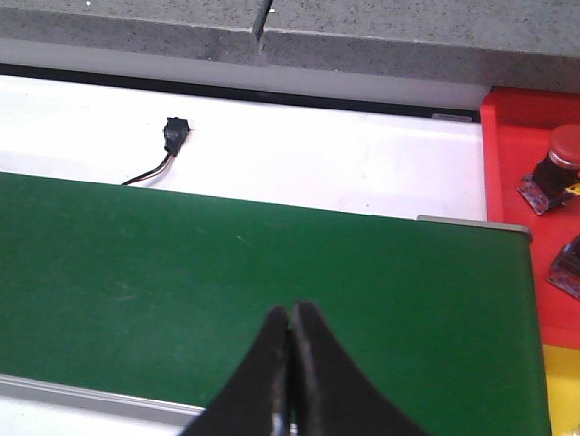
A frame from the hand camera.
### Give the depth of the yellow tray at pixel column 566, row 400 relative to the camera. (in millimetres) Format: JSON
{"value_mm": 342}

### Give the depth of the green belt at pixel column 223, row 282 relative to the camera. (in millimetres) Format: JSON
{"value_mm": 325}

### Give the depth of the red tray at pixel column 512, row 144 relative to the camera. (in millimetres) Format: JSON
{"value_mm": 471}

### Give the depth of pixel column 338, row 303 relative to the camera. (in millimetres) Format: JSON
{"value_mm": 315}

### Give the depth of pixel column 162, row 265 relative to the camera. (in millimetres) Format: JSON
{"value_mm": 333}

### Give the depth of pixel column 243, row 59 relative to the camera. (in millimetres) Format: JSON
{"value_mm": 462}

